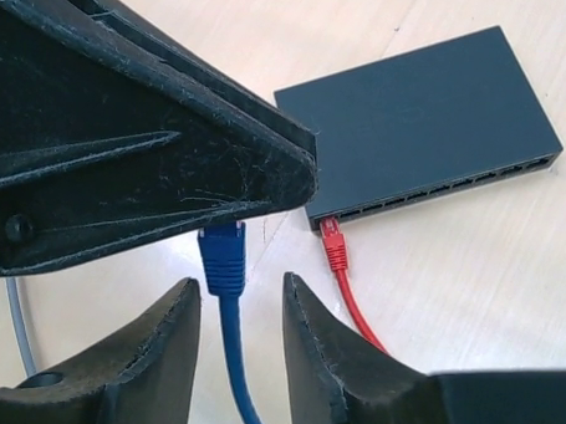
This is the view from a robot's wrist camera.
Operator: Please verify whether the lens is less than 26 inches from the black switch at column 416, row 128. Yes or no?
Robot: Yes
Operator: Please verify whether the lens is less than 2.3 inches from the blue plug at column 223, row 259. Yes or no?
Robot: No
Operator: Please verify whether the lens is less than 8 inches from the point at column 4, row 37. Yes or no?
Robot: Yes
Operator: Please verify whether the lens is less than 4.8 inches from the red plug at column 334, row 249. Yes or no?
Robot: No
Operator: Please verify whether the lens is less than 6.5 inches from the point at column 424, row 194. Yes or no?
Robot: No
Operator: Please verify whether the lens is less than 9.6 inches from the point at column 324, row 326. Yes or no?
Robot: Yes
